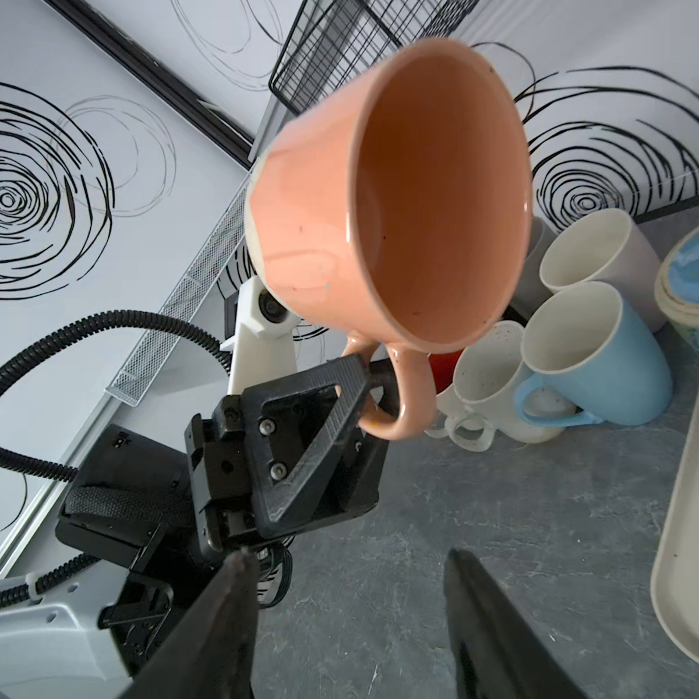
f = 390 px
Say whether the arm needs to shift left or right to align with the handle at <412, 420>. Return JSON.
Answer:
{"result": "right"}
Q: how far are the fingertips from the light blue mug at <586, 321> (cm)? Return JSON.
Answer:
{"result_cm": 32.7}
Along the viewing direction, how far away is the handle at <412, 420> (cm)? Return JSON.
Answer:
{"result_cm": 14.0}
